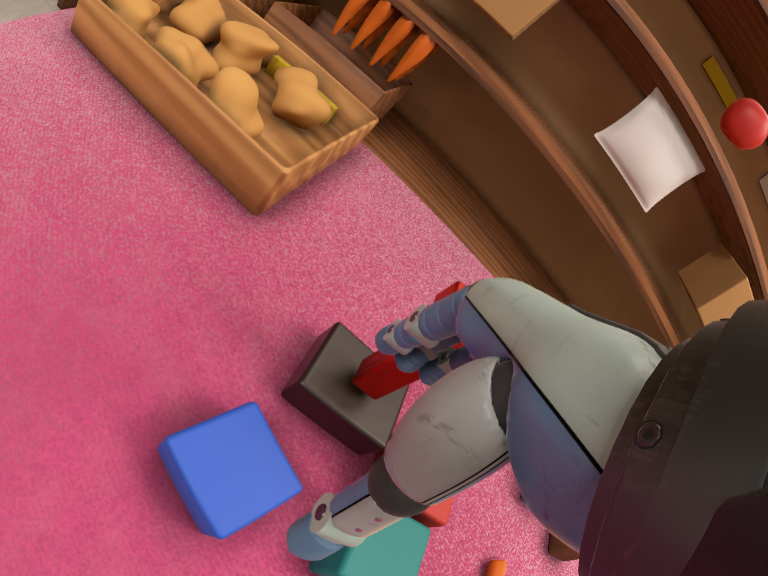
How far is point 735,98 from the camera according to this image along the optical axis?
105.8 centimetres

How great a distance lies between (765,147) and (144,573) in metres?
2.477

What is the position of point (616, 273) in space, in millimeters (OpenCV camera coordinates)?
(1282, -80, 1818)

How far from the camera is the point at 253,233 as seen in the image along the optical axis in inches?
18.43

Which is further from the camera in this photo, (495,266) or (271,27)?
(495,266)

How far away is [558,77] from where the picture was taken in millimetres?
1392

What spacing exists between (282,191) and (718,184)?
1.546 m

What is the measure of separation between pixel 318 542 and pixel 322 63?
1272 mm

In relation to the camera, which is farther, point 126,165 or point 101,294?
point 126,165

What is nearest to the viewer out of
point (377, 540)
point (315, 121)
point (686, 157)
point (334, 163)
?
point (377, 540)

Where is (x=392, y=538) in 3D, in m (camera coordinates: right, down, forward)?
(0.008, 0.239, 0.307)

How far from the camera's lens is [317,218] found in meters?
0.566

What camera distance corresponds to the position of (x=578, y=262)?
1.868m

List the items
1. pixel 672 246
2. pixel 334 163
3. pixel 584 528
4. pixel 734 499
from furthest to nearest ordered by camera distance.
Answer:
pixel 672 246
pixel 334 163
pixel 584 528
pixel 734 499

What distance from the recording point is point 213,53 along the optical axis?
0.569m

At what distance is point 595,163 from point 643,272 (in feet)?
2.035

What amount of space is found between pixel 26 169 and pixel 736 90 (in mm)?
2339

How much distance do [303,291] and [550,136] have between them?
1118mm

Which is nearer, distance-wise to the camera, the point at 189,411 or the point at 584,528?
the point at 584,528

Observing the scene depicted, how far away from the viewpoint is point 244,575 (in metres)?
0.254

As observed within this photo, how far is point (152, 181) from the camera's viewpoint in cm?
39.5

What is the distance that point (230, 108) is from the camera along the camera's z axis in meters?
0.418

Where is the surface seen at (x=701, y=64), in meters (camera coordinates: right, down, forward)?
(1.435, -1.010, 1.065)
